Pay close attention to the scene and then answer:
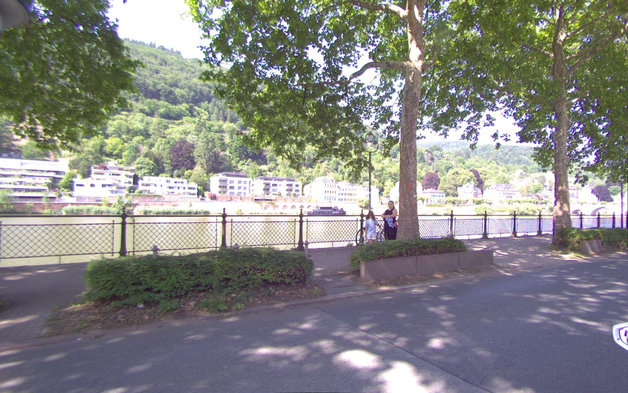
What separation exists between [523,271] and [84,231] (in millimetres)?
10715

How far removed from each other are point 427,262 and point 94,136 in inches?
443

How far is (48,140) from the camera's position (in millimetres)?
9075

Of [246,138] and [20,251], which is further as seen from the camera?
[246,138]

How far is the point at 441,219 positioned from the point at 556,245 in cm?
423

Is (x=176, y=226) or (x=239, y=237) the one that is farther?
(x=239, y=237)

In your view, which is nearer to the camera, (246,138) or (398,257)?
(398,257)

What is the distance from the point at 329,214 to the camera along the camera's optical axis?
1111 centimetres

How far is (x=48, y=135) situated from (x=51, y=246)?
4063 mm

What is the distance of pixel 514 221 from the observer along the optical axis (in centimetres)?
1707

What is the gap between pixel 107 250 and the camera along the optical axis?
25.6 feet

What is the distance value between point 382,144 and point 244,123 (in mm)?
5739

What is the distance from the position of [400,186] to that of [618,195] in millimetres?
23724

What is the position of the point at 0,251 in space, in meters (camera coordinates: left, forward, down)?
(6.75, 6.88, 1.08)

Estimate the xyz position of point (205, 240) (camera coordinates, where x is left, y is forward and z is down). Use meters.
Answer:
(3.07, 8.94, 1.11)

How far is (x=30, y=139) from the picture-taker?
8.81 metres

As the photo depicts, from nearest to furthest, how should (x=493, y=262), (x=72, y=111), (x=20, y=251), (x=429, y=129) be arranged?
(x=20, y=251), (x=493, y=262), (x=72, y=111), (x=429, y=129)

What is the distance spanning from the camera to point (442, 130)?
2005 centimetres

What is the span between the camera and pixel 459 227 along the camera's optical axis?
14657mm

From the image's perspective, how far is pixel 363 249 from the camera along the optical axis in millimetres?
6993

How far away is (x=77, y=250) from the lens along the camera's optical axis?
7.57m

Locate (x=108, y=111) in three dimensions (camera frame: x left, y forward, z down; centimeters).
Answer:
(630, 976, -255)

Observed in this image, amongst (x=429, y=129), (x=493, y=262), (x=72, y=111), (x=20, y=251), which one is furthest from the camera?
(x=429, y=129)
